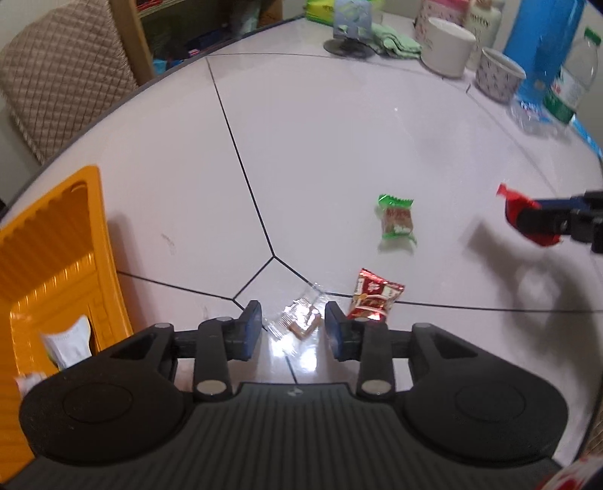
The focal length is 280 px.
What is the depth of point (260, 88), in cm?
32.3
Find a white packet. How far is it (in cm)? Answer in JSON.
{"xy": [70, 345], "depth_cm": 15.0}
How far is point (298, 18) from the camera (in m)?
0.481
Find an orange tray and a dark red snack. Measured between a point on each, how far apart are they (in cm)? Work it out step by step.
Orange tray: pixel (57, 264), depth ≈ 18.9 cm
Dark red snack: pixel (375, 296), depth ≈ 17.6 cm
Offset across the image ≈ 27.1 cm
Depth offset = 18.9 − 17.6 = 1.3 cm
Distance = √(offset across the image² + depth offset²) = √(27.1² + 1.3²) = 27.1 cm
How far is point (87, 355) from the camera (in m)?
0.150
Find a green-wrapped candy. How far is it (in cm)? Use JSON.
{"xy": [396, 222], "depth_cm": 20.5}
